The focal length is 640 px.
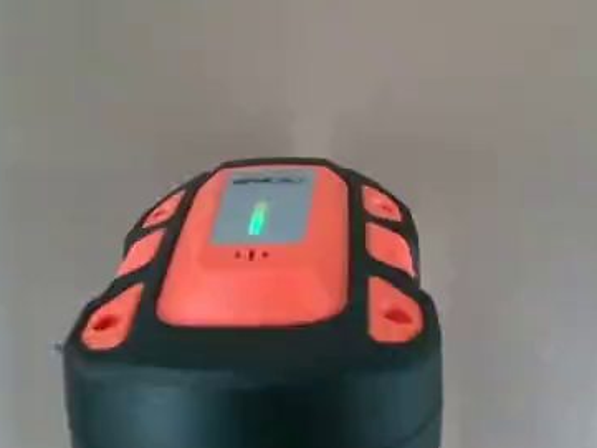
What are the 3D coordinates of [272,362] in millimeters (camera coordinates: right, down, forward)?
(-4, 21, 96)

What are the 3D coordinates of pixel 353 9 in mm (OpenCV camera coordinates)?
(19, -74, 229)

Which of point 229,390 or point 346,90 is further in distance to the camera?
point 346,90

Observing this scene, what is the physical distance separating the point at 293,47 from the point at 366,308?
14.3cm

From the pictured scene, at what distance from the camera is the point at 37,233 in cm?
23.7

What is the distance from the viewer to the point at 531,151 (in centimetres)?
22.6

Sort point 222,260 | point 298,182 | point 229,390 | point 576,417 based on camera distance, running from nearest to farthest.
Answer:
point 229,390 < point 222,260 < point 298,182 < point 576,417

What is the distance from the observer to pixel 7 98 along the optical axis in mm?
237

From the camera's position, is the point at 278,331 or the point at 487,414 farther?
the point at 487,414

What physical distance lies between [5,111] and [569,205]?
204 mm

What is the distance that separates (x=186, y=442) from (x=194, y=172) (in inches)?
5.88

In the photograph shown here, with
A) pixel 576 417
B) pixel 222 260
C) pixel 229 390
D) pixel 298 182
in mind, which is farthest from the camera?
pixel 576 417

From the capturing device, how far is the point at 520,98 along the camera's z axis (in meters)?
0.226

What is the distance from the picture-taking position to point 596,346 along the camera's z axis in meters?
0.225

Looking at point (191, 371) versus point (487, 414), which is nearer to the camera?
point (191, 371)

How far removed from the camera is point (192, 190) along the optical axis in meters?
0.153

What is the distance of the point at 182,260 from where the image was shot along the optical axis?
0.123m

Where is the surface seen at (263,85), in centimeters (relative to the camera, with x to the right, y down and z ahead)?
(-1.2, -4.8, 23.2)

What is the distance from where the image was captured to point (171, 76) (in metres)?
0.234

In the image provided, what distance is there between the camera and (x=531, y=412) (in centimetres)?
22.7

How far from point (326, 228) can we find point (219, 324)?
0.035m

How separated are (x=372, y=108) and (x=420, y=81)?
1.9 centimetres

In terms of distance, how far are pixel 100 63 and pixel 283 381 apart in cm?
17.6
